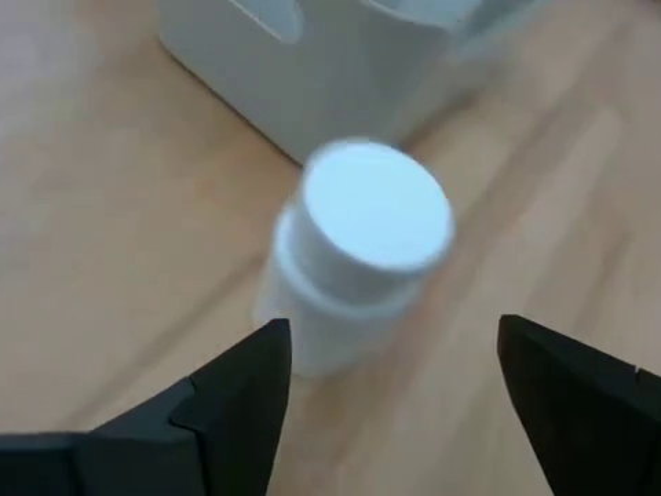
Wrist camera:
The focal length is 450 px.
Of the two, the lone bottle located at 361,248 and the point at 430,310, the farther is the point at 430,310.
The actual distance between the point at 486,463 and the lone bottle located at 361,248 is close to 10.6 cm.
Of the point at 486,463 and the point at 360,199, the more distant from the viewpoint is the point at 486,463.
Of the two, the point at 317,329 and the point at 517,420, the one nearest the camera is the point at 317,329.
